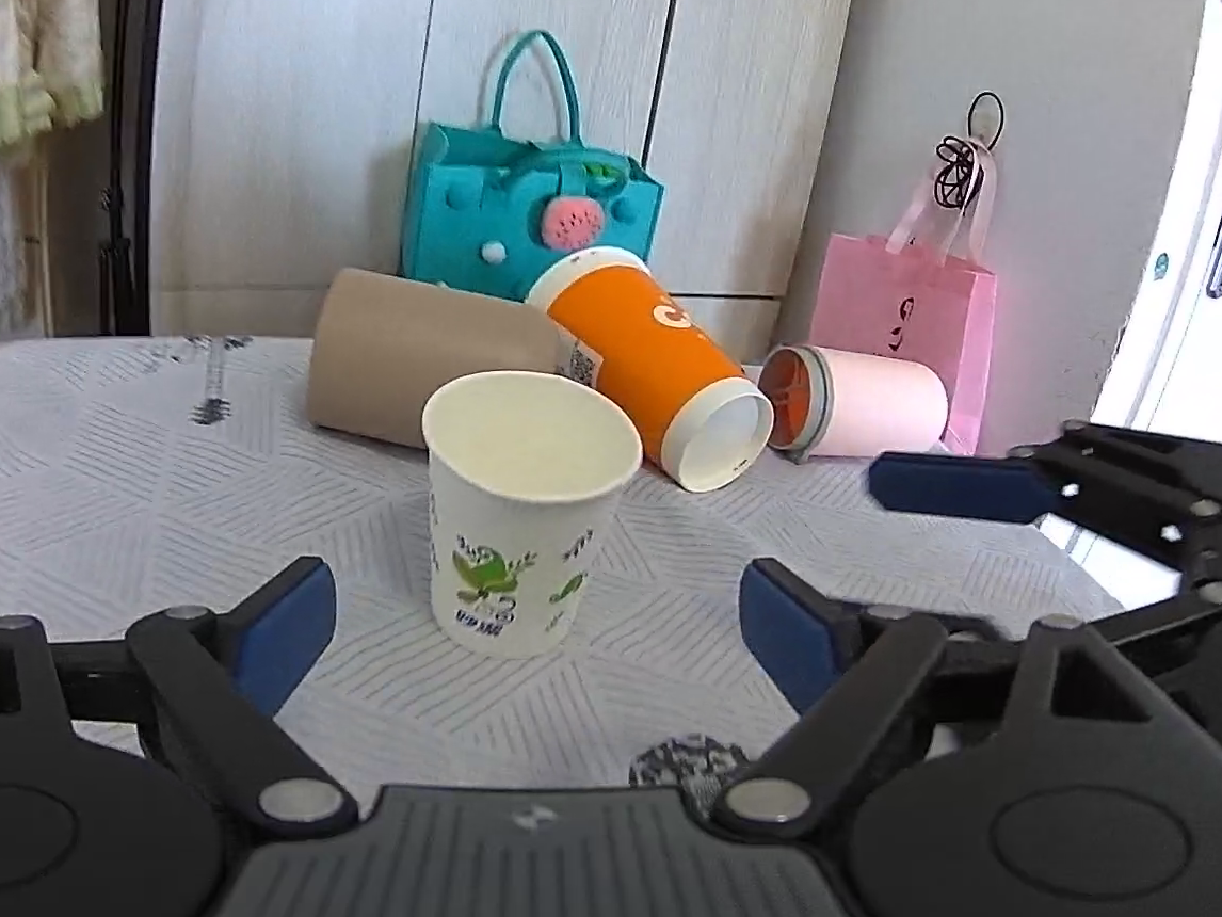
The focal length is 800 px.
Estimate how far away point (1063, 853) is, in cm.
4.4
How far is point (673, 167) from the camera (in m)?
1.17
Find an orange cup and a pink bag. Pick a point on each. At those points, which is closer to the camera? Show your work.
Orange cup: at (700, 416), depth ≈ 35.7 cm
Pink bag: at (895, 295), depth ≈ 103.5 cm
Depths: 35.7 < 103.5
Closer to the camera: orange cup
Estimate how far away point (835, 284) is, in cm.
113.3
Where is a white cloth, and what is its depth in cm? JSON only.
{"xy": [90, 488], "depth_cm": 29.4}
